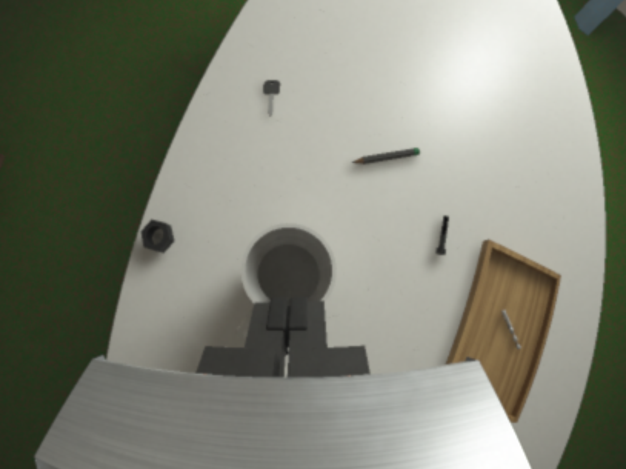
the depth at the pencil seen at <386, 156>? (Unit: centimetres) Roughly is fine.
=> 35
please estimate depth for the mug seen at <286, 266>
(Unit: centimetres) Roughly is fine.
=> 32
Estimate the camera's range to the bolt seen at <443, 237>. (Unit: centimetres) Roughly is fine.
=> 34
